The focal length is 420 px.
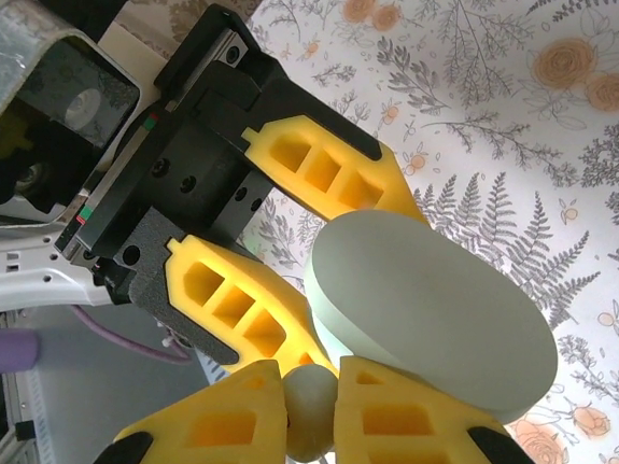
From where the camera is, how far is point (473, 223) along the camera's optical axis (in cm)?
33.5

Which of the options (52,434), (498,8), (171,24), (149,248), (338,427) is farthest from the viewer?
(52,434)

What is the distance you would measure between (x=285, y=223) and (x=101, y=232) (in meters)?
0.325

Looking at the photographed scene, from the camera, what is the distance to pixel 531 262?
1.008 ft

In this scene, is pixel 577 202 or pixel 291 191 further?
pixel 577 202

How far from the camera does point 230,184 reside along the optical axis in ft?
0.539

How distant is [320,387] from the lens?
8.3 centimetres

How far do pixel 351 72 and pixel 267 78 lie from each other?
0.306 m

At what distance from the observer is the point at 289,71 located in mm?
481

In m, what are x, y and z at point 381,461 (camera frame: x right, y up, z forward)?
(0.010, -0.032, 0.059)

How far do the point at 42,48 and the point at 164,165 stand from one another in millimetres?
66

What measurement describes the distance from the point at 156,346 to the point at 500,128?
46.0cm

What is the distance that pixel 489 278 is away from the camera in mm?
99

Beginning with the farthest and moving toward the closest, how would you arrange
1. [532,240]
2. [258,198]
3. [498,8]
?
[498,8] > [532,240] > [258,198]

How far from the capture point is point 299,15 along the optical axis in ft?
1.594

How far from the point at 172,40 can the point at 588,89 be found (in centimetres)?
51.5

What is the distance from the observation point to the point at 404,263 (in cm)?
9.8

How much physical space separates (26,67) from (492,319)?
0.326 ft

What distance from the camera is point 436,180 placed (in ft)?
1.175

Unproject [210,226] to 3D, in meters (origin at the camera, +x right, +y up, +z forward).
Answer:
(-0.038, 0.002, 0.162)

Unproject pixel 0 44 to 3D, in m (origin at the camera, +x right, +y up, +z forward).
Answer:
(-0.048, 0.029, 0.063)

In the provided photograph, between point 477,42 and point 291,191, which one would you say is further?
point 477,42

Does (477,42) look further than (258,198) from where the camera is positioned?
Yes
